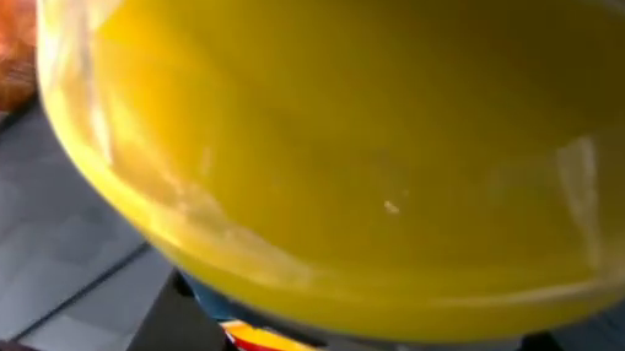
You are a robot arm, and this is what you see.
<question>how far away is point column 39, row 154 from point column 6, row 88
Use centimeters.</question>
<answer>6.0 centimeters</answer>
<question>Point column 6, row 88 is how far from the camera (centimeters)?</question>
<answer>31.8 centimeters</answer>
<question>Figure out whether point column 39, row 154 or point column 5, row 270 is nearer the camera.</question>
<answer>Point column 5, row 270</answer>
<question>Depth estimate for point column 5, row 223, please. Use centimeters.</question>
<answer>28.0 centimeters</answer>
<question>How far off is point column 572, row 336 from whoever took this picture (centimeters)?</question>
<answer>24.5 centimeters</answer>
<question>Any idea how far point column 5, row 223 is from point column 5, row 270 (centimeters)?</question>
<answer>3.8 centimeters</answer>
